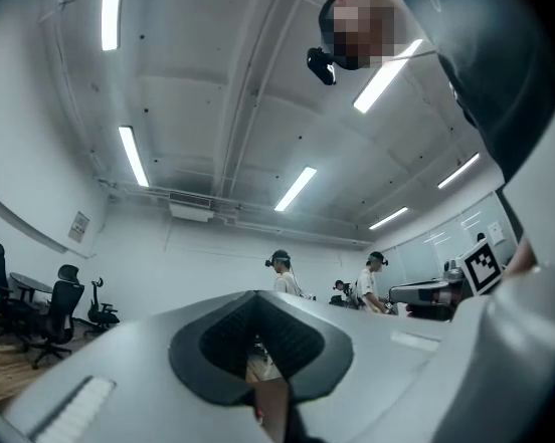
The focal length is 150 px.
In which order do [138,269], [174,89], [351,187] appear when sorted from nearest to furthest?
[174,89] → [138,269] → [351,187]

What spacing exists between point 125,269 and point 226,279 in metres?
2.388

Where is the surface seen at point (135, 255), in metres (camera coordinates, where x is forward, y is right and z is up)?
(2.519, -3.190, -0.812)

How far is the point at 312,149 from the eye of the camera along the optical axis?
111.63 inches

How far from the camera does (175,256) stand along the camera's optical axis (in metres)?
2.973

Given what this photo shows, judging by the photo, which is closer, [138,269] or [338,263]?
[138,269]

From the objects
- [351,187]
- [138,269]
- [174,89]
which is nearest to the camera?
[174,89]

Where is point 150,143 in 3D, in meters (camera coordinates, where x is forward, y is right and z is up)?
(2.026, -2.320, 1.475)

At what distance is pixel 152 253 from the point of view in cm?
273.9

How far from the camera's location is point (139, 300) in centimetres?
220.9

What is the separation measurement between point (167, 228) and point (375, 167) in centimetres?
533.8

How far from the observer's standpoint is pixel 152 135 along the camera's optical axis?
1.907 meters

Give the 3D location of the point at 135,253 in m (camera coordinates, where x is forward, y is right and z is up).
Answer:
(2.536, -3.206, -0.769)

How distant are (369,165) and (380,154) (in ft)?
1.215

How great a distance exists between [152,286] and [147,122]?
10.740ft

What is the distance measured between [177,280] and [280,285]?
272.6 centimetres

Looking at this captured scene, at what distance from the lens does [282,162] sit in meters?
3.064

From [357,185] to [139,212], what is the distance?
5805 millimetres

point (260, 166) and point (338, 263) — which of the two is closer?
point (260, 166)

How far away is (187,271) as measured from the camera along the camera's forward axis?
2.973 m

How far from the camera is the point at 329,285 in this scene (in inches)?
173.94

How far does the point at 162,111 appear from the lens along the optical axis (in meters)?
1.611

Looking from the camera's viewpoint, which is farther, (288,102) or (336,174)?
(336,174)
